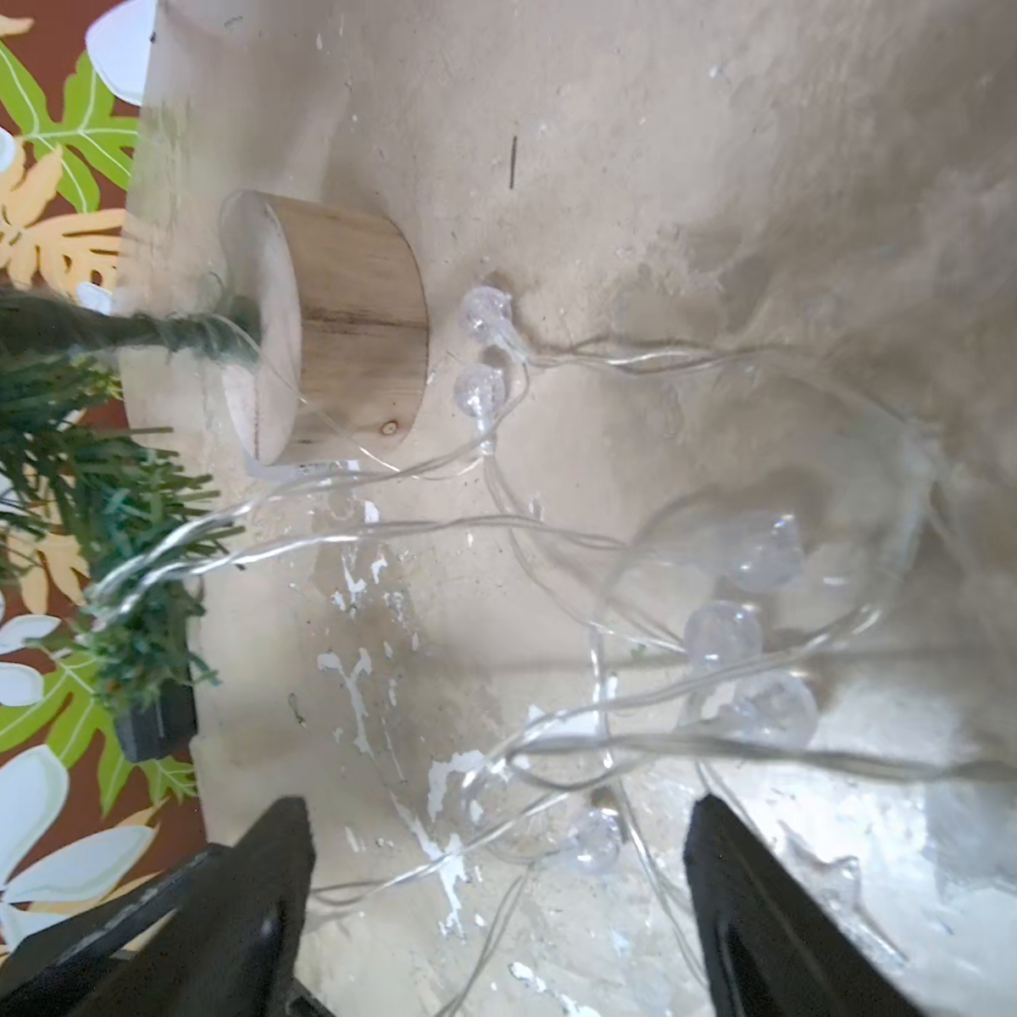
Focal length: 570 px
Question: Jaw opening for the bulb at (720, 630)? [centimetres]
Answer: Approximately 1.9 centimetres

